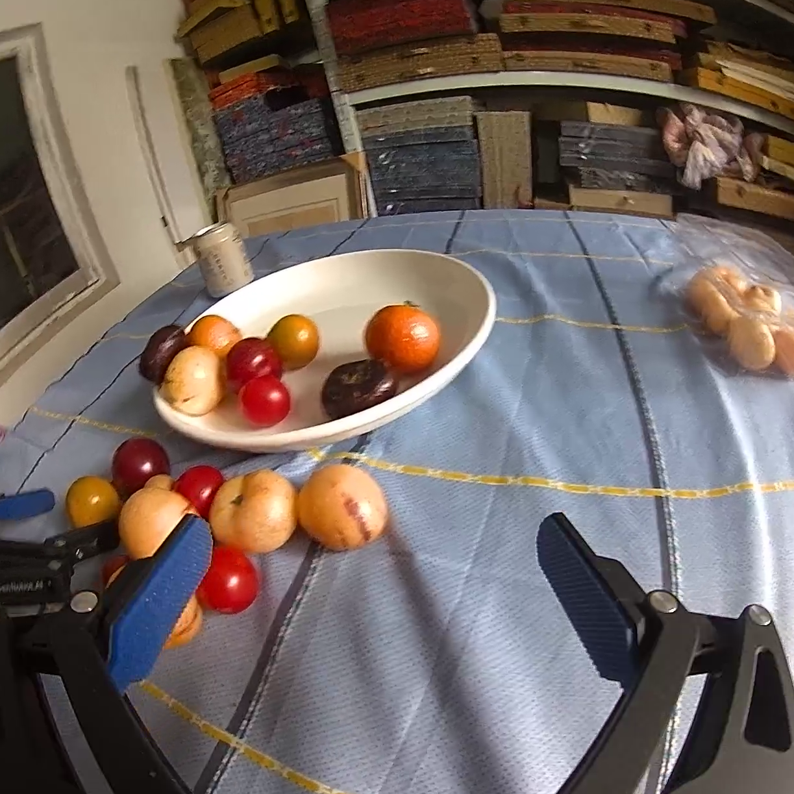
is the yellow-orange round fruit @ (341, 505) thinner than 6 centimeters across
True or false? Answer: True
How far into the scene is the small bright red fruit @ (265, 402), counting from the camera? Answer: 8.8 inches
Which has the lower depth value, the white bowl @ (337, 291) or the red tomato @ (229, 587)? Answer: The red tomato
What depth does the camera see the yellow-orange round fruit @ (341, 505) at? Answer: 6.4 inches
